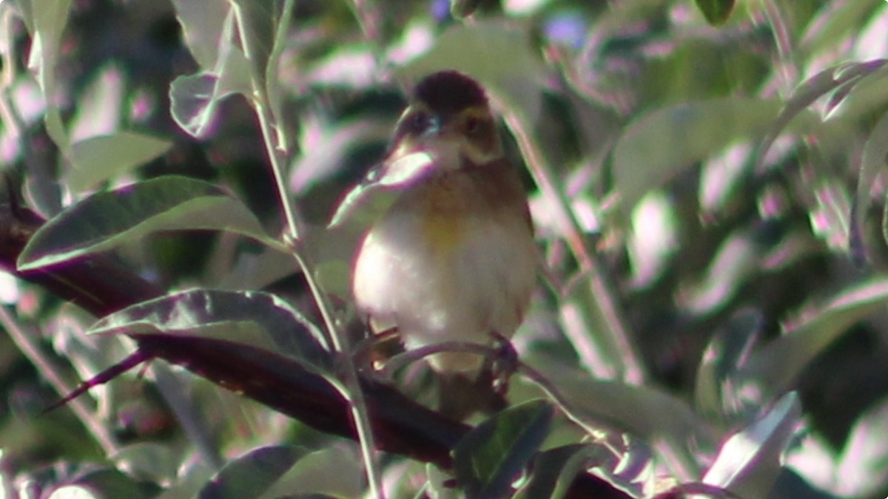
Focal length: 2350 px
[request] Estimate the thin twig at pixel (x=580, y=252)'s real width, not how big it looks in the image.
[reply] About 4 millimetres.
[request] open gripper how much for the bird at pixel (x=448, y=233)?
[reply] About 55 millimetres.
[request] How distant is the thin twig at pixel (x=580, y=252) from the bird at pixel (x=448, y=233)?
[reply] About 132 millimetres.
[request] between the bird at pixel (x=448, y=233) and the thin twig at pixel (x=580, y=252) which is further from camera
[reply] The bird.
